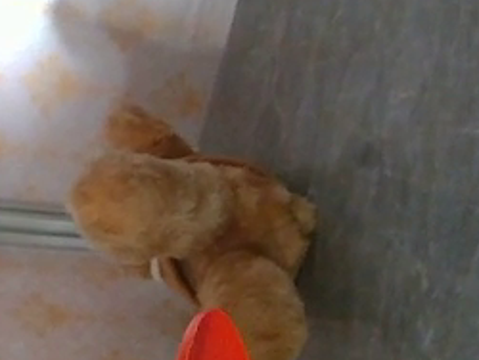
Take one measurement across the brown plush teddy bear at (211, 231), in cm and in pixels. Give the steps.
Real span ~ 14.3 cm
Edge pixels: (109, 146), (302, 307)
Apparent span = sqrt((302 - 109)**2 + (307 - 146)**2) = 251 px
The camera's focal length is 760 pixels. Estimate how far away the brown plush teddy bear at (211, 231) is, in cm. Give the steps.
Depth = focal length * real span / apparent span = 760 * 14.3 / 251 = 43.3 cm
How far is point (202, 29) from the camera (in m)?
0.713
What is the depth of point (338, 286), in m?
0.481
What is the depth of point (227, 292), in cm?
43.2
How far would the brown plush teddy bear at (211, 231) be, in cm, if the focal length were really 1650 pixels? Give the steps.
Depth = focal length * real span / apparent span = 1650 * 14.3 / 251 = 94.0 cm
